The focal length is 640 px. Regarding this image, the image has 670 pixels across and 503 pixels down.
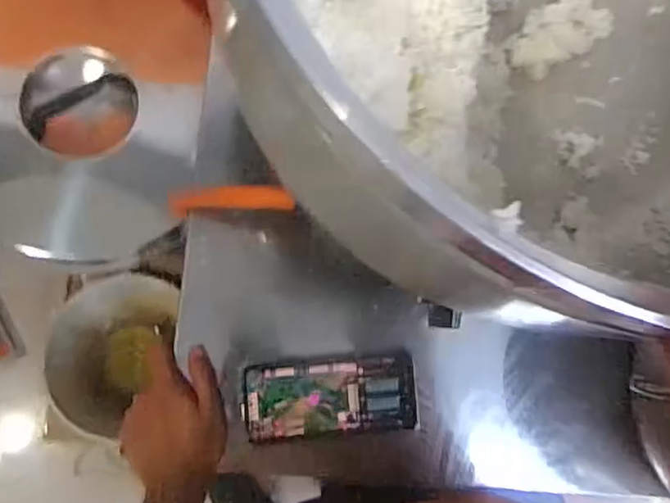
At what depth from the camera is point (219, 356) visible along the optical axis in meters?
0.602

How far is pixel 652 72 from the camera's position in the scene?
0.476 m

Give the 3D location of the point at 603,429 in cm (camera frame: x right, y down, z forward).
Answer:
(26.1, 17.3, 62.5)

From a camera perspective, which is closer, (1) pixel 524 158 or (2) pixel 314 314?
(1) pixel 524 158

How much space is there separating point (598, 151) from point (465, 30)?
0.156 meters

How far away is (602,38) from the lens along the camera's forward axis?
1.530 ft

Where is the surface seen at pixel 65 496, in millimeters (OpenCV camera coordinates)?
(-531, 483, 1269)

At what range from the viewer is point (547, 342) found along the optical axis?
24.05 inches

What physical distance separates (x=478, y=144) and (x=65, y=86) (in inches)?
24.72

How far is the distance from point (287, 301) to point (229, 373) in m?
0.086

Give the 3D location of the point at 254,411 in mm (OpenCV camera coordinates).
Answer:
(-75, 148, 593)

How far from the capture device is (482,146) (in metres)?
0.443

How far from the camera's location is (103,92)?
2.891 ft

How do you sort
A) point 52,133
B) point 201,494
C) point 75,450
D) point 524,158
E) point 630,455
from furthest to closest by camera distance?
point 75,450 > point 52,133 > point 630,455 > point 201,494 > point 524,158

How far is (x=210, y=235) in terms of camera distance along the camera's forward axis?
607 mm

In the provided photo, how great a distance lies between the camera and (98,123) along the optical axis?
0.896m

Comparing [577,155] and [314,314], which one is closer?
[577,155]

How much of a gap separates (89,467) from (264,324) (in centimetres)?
87.8

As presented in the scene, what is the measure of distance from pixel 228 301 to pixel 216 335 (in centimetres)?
3.3

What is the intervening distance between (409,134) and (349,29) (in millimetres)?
63

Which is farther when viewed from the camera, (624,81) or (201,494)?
(201,494)

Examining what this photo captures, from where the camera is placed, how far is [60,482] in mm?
1268

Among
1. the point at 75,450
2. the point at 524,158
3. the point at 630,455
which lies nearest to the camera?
the point at 524,158
